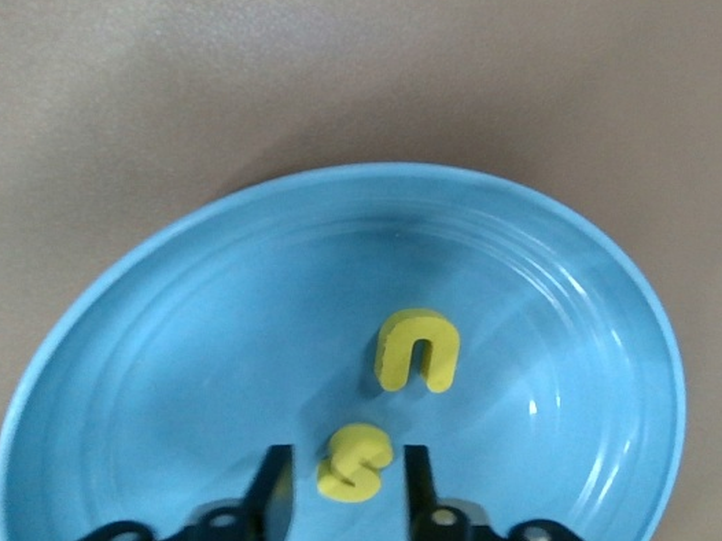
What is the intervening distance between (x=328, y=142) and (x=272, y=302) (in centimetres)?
4.7

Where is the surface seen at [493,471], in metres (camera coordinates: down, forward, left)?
(0.070, 0.182, -0.046)

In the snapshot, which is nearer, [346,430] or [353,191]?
[353,191]

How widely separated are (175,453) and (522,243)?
0.120m

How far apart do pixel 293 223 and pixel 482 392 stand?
8.3 centimetres

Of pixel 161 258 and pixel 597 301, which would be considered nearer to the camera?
pixel 161 258

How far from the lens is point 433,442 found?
0.175 metres

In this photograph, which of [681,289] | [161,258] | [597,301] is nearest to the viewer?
[161,258]

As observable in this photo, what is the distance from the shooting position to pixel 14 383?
152 mm

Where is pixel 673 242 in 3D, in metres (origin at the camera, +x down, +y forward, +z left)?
(-0.009, 0.173, -0.104)

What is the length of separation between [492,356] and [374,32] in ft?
0.333

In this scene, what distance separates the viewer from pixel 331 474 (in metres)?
0.164

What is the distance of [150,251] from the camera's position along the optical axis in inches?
4.97

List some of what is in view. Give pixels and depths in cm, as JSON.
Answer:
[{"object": "round blue plate", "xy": [184, 337], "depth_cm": 15.0}]

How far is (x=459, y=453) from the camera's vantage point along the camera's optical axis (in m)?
0.178

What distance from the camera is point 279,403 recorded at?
16.1 cm

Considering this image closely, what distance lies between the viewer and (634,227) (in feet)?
0.554

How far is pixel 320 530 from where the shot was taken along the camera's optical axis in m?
0.178
